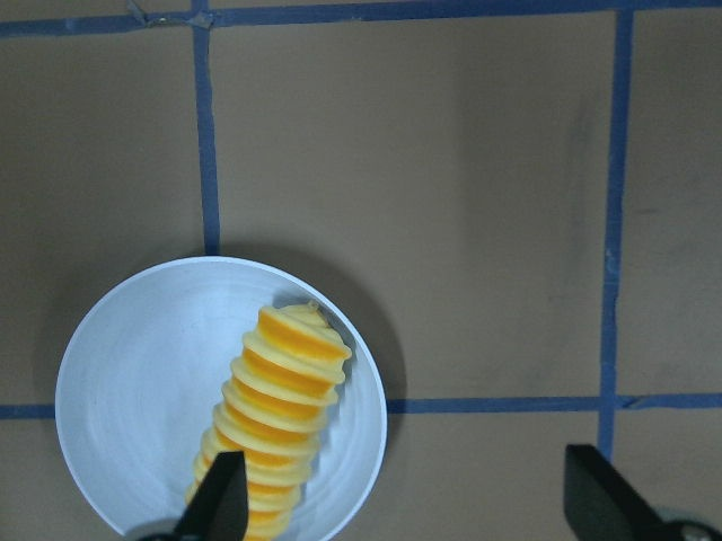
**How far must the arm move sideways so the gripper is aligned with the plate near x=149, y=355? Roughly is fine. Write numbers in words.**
Left: fifteen centimetres

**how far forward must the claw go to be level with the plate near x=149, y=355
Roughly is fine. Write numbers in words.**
Seventeen centimetres

